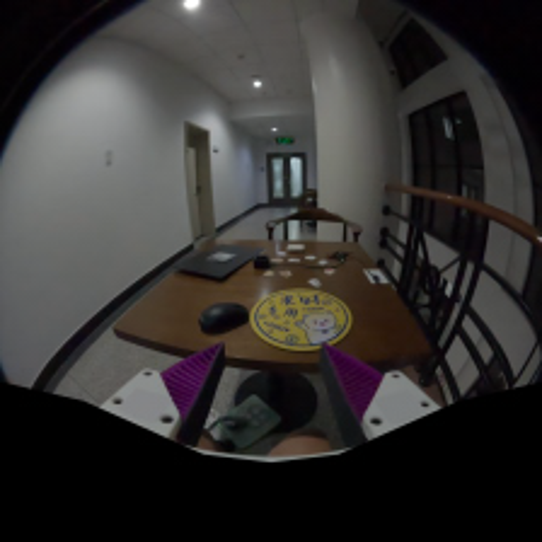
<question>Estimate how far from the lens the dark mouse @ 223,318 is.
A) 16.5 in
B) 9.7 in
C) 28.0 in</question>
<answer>A</answer>
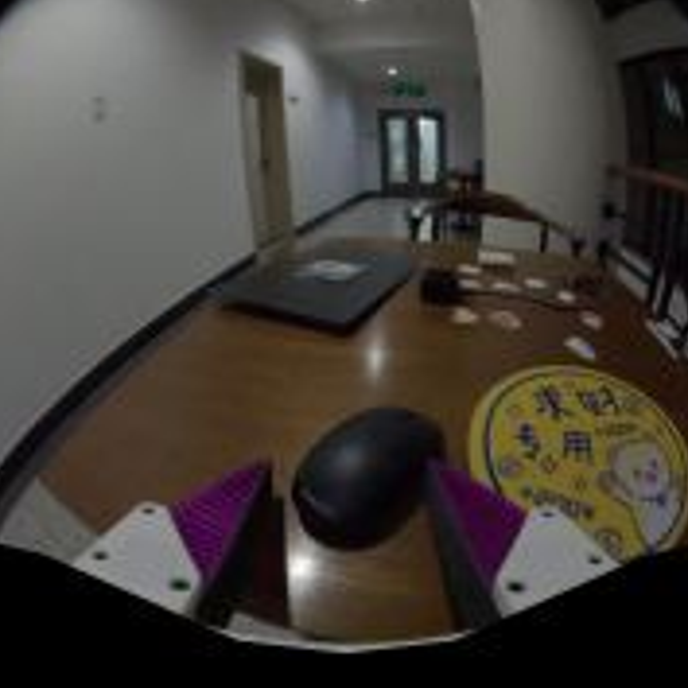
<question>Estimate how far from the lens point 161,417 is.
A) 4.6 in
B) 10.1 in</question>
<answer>B</answer>
